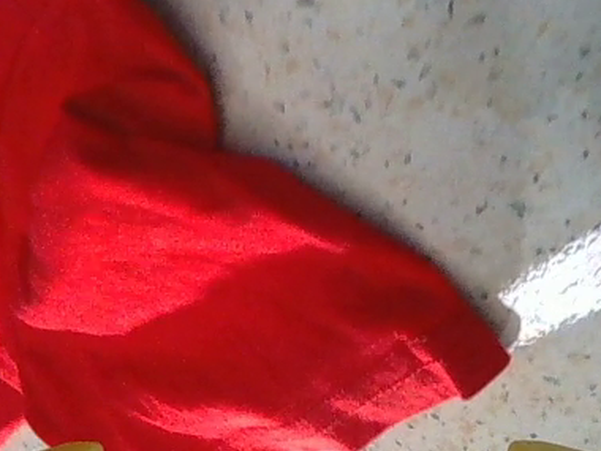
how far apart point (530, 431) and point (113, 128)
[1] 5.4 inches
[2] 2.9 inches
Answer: [1] 5.4 inches
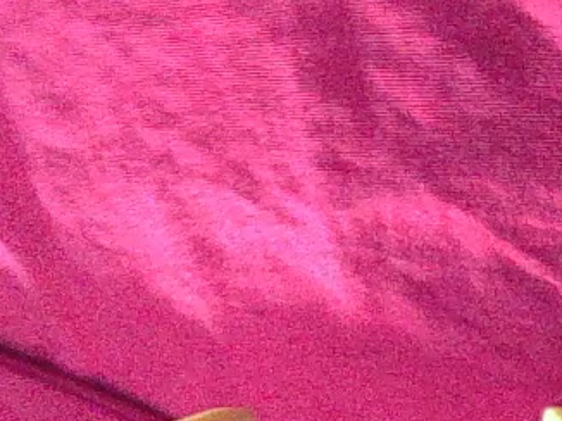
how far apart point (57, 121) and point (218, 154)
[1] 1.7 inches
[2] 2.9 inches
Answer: [1] 1.7 inches
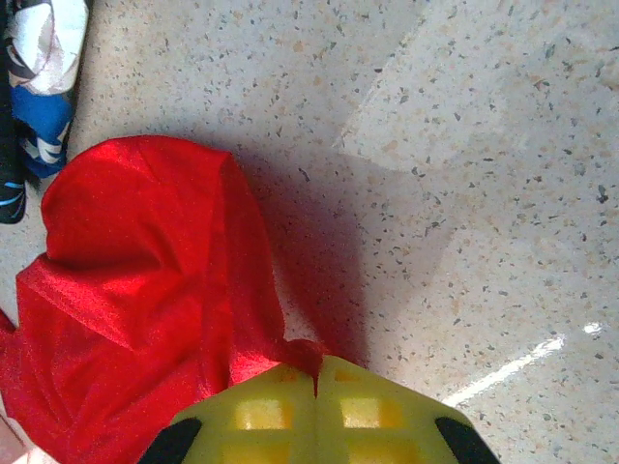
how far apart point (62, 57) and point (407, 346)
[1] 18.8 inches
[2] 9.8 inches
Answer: [2] 9.8 inches
